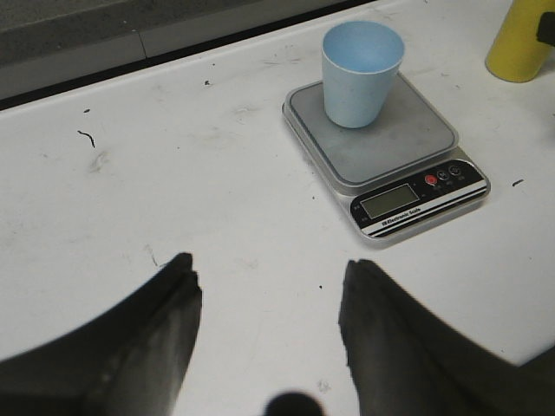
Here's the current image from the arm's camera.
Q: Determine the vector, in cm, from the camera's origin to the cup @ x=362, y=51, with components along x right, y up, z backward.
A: 8.4, 13.6, -42.2
